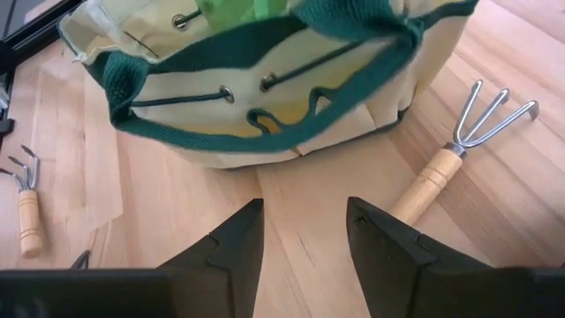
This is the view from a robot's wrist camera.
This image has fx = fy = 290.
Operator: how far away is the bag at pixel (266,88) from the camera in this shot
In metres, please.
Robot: 0.154 m
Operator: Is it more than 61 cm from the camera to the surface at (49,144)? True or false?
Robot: false
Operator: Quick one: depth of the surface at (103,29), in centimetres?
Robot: 17.2 cm
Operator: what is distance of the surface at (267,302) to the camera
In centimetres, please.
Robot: 20.0 cm
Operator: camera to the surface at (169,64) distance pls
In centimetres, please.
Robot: 13.8 cm
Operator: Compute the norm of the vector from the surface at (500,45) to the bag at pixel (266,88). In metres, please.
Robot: 0.207 m
